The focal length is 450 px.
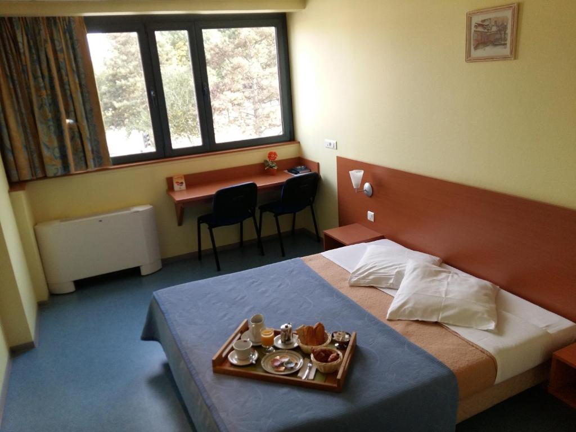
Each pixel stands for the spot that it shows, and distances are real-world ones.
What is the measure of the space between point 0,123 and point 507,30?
145 inches

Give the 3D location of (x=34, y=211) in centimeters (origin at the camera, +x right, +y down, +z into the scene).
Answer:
(-223, -4, 395)

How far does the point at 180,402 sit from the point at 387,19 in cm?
288

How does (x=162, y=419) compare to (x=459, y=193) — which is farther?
(x=459, y=193)

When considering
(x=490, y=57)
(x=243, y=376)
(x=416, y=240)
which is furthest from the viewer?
(x=416, y=240)

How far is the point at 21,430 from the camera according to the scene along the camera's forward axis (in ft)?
7.87

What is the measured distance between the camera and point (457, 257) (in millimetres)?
2947

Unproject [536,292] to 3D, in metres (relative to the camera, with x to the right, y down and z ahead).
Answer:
(1.37, 0.42, 2.47)

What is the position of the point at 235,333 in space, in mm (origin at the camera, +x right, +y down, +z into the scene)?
(-270, 611, 2324)

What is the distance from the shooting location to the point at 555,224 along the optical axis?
229cm

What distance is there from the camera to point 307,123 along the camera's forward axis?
4.66 metres

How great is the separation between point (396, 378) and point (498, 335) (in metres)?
0.62

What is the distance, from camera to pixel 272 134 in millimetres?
4883

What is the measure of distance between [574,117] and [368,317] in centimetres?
143

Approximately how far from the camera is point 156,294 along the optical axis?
2.90m

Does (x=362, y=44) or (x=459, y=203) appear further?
(x=362, y=44)

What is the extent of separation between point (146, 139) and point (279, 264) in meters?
2.03

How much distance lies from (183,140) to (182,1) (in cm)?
126

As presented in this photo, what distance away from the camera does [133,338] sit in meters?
3.22

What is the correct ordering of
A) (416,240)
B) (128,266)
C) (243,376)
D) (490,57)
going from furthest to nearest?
(128,266), (416,240), (490,57), (243,376)

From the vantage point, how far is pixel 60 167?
153 inches

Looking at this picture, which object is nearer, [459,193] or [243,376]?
[243,376]

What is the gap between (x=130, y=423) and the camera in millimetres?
2389
